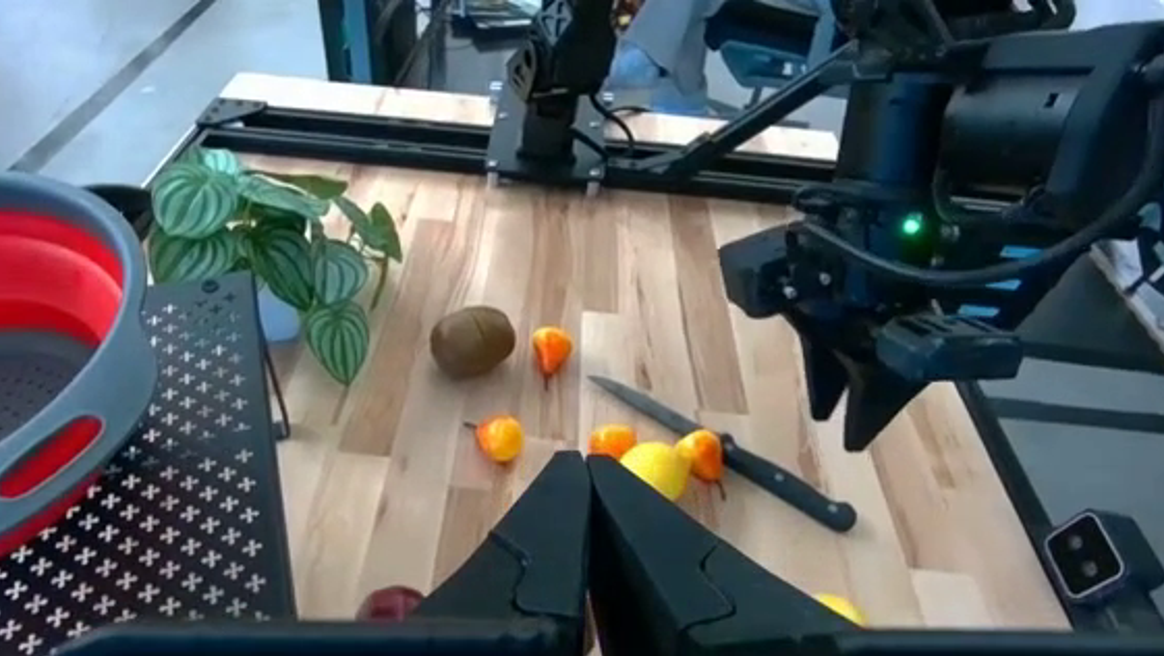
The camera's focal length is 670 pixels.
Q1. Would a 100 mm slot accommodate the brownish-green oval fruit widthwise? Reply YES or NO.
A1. YES

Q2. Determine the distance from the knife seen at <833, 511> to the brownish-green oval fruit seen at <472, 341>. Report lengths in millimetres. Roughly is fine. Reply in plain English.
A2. Straight line: 281 mm.

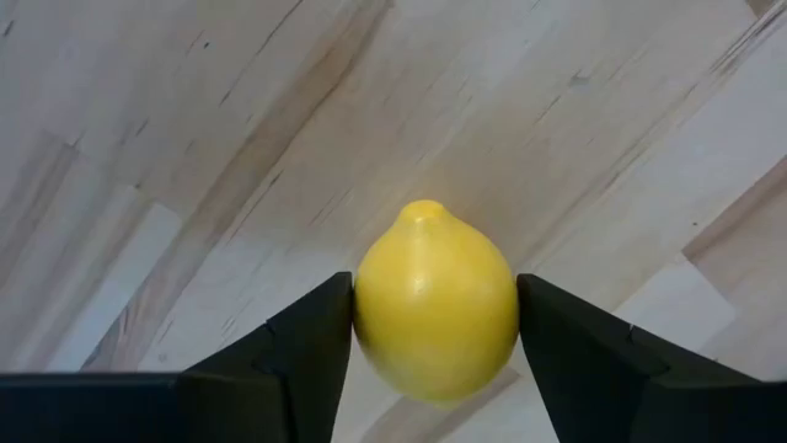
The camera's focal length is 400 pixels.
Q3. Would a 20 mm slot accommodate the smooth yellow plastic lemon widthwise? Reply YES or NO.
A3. NO

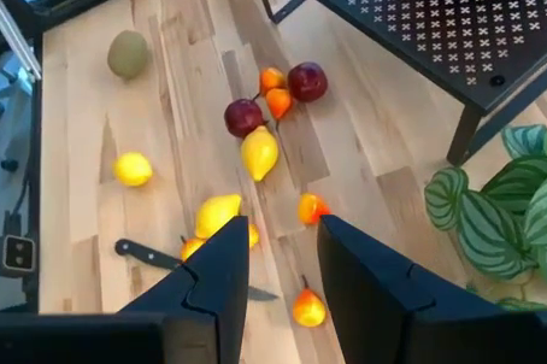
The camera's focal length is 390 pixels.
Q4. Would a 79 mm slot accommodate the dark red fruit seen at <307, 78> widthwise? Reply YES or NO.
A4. YES

